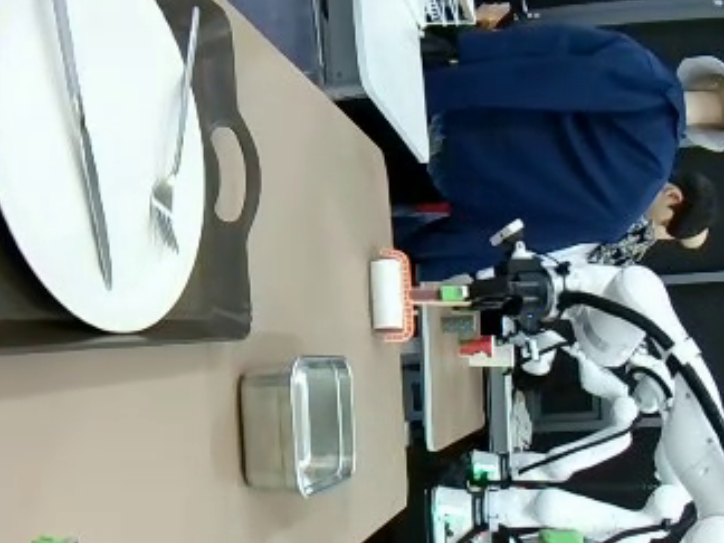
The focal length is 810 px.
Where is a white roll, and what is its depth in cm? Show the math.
Location: (385, 273)
Edge pixels: (386, 258), (386, 331)
Size in the image = 331 − 258 = 73 px
Real size ≈ 11.0 cm
Depth = focal length × real size / size in the image = 810 × 11.0 / 73 = 122.1 cm
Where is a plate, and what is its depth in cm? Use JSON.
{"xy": [128, 54], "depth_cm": 52.8}
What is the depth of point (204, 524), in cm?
62.9
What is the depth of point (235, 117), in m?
0.688
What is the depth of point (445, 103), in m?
2.059
